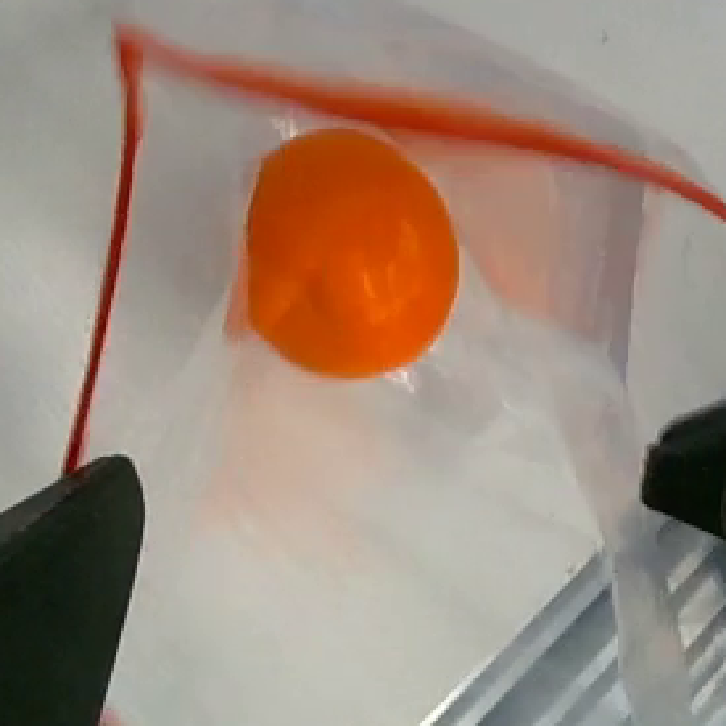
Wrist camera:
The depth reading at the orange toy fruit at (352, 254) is 32 centimetres.
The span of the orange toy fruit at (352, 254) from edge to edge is 7 centimetres.
